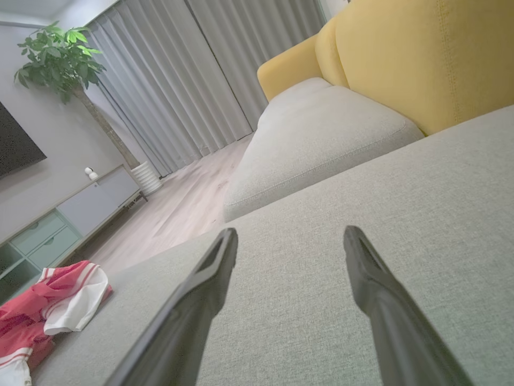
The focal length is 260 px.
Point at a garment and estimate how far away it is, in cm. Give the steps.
Location: (29, 327)
Edge pixels: (5, 302), (50, 352)
Span in the image = sqrt((50 - 5)**2 + (352 - 302)**2) = 67 px
Actual span ~ 10.2 cm
Depth = focal length * actual span / span in the image = 260 * 10.2 / 67 = 39.6 cm
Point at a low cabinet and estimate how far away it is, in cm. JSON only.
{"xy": [51, 224], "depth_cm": 200.9}
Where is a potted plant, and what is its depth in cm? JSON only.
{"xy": [67, 58], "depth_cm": 267.7}
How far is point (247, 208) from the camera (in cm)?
71.0
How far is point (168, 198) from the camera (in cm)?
276.0
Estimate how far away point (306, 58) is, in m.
2.571
